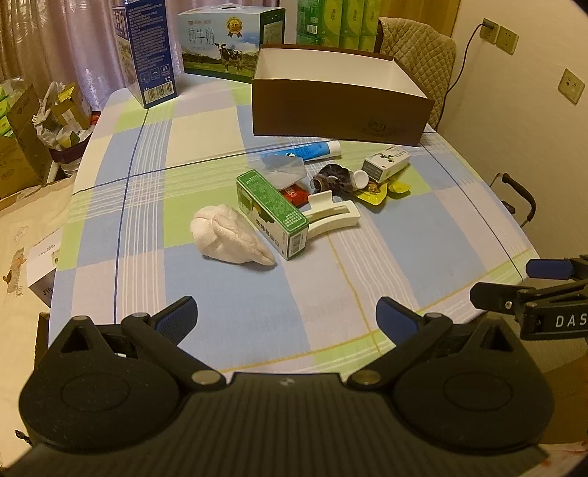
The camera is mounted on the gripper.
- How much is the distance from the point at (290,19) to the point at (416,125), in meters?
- That's roughly 0.487 meters.
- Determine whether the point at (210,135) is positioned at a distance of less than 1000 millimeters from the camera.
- Yes.
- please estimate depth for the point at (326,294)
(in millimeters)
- Approximately 315 millimeters.
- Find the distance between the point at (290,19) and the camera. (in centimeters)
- That's 61.0 centimeters.
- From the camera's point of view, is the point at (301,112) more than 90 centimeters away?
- No.
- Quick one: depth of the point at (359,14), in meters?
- Roughly 0.560 meters.
